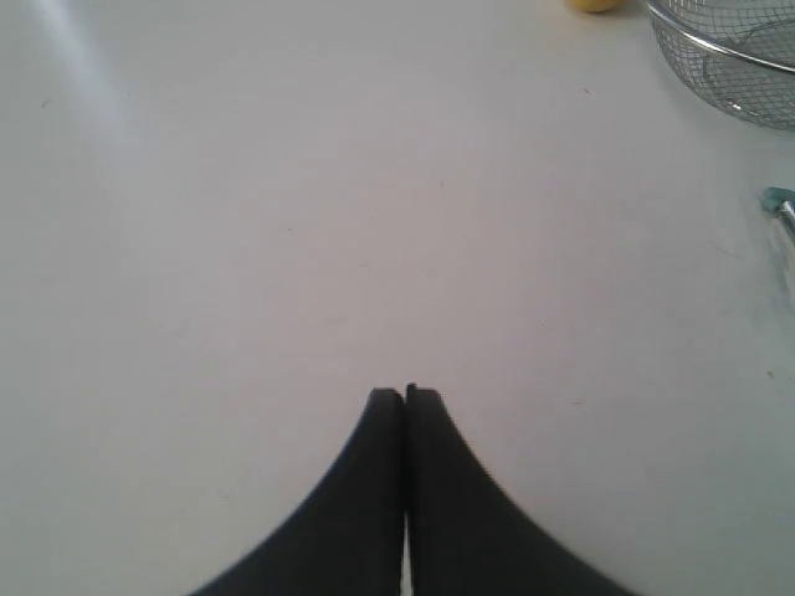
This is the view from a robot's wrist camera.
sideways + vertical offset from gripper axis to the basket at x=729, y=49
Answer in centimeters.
right 15.2 centimeters, then up 6.8 centimeters

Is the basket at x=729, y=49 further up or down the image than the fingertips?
up

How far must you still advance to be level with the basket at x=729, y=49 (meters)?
0.200 meters

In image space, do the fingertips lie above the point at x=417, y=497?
yes

